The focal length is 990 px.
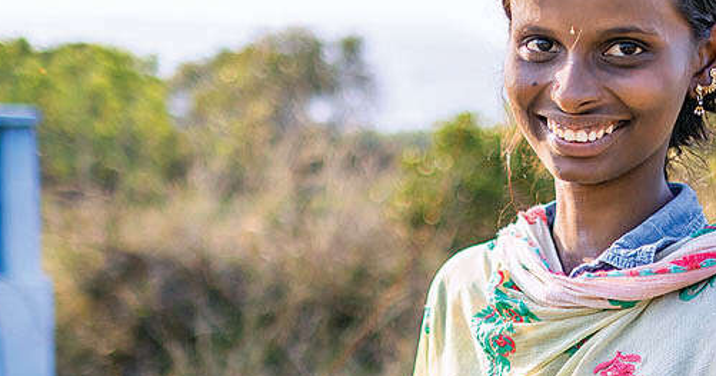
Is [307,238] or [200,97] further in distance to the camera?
[200,97]

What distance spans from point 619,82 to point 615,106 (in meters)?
0.03

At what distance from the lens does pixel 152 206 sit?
7.17 metres

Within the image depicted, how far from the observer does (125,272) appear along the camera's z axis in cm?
645

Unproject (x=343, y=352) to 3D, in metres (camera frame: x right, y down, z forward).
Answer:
(-0.08, 0.96, 5.77)

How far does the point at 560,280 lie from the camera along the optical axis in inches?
50.4

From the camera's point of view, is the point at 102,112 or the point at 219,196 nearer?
the point at 219,196

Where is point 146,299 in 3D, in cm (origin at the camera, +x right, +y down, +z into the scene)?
(-135, 71, 631)

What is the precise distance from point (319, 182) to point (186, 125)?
359 cm

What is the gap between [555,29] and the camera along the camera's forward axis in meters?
1.23

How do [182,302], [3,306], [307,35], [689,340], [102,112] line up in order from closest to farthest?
[689,340] < [3,306] < [182,302] < [102,112] < [307,35]

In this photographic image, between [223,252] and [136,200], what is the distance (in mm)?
1098

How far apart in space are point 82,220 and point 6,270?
3.73ft

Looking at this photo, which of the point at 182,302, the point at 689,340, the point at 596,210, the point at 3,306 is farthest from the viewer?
the point at 182,302

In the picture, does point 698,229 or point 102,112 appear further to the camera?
point 102,112

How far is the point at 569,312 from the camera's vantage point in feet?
4.16

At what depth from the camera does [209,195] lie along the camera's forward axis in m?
7.07

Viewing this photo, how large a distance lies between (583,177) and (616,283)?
0.15m

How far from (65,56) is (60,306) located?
3.33 m

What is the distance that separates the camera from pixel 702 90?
4.32ft

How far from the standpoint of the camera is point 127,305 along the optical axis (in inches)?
247

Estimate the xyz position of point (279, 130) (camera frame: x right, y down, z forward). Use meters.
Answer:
(-0.67, -0.48, 8.48)

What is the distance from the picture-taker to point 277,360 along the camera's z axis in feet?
18.9
